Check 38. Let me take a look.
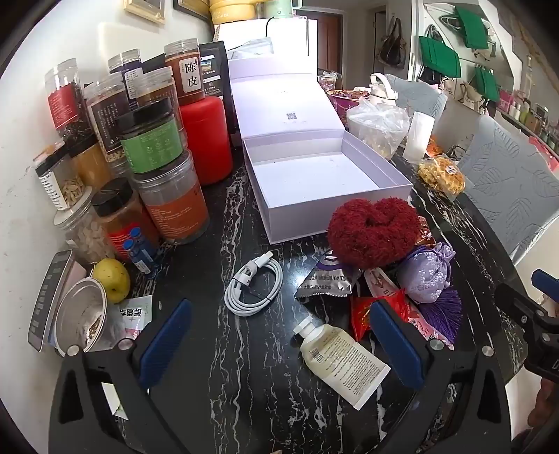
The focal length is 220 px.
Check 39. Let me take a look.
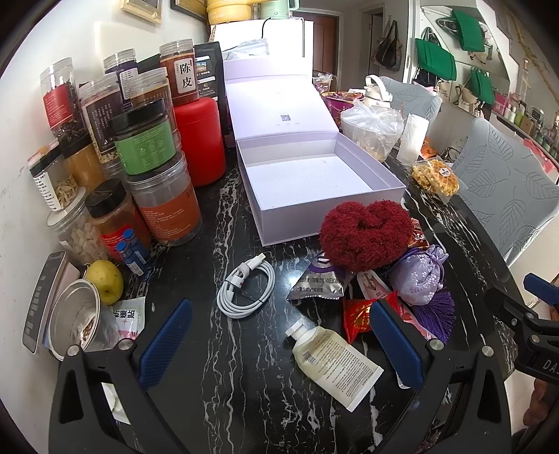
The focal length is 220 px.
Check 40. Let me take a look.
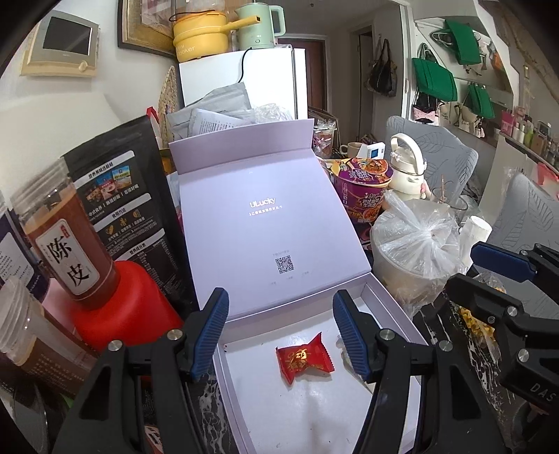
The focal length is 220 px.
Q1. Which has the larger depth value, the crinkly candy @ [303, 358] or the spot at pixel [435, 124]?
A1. The spot at pixel [435, 124].

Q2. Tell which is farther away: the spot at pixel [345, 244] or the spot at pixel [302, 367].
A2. The spot at pixel [345, 244].

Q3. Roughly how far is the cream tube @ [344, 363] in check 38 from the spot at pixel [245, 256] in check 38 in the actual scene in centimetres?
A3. About 16.9 cm.

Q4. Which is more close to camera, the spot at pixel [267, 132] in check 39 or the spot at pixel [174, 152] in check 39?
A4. The spot at pixel [174, 152] in check 39.

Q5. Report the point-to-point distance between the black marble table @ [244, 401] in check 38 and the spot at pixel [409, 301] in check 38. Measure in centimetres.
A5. About 20.5 cm.

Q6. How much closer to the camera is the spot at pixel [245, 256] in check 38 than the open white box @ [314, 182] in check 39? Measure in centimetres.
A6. 10.6 cm.

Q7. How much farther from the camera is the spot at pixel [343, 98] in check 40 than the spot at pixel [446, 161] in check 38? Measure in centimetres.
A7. 232.8 cm.

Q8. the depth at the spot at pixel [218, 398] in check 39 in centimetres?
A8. About 15.2 cm.

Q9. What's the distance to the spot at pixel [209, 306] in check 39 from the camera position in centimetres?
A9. About 22.0 cm.

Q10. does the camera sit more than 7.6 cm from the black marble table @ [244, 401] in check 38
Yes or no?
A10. Yes.

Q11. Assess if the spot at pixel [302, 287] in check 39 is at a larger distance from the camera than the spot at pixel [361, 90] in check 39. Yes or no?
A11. No.

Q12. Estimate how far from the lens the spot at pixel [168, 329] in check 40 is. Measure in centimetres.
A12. About 17.8 cm.

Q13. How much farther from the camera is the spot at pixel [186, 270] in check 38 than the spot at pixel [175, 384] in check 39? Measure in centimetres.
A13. 9.7 cm.

